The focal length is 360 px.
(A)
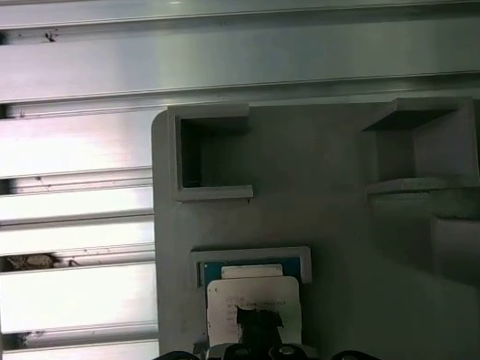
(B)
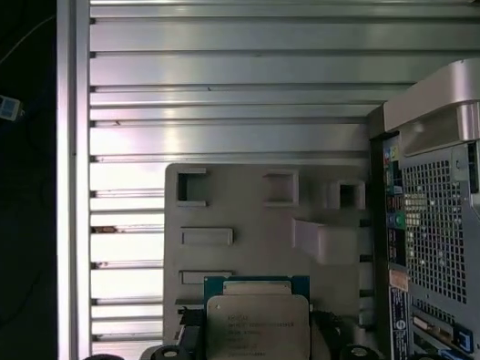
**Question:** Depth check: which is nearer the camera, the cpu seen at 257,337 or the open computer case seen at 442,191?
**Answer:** the cpu

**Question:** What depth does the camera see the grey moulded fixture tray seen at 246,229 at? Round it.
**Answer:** 40 cm

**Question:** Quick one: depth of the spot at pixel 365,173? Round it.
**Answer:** 41 cm

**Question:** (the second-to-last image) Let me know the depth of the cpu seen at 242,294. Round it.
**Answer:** 17 cm

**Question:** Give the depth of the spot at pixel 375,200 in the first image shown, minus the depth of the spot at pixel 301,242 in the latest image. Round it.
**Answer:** -18 cm

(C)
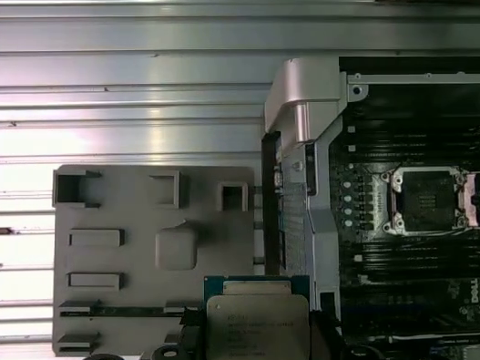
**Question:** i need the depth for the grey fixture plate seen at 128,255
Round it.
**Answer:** 39 cm

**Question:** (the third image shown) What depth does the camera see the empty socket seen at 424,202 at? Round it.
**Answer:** 40 cm

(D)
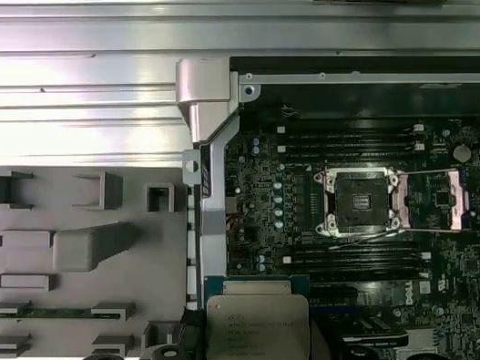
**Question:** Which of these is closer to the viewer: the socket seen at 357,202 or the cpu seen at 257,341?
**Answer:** the cpu

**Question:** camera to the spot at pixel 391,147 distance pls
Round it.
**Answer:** 40 cm

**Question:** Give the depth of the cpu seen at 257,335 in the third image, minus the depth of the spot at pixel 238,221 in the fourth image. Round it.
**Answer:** -24 cm

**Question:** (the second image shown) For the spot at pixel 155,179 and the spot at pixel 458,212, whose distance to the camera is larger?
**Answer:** the spot at pixel 155,179

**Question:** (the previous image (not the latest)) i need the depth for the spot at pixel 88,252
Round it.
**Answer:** 39 cm

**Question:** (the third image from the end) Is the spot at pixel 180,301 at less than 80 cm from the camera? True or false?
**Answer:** true

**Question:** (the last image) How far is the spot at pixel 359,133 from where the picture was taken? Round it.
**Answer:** 40 cm

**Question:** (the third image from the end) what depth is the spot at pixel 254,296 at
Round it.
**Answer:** 15 cm

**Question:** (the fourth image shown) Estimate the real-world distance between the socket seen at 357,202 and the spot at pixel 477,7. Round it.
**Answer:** 29 cm

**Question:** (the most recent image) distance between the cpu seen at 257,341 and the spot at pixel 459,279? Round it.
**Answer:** 34 cm

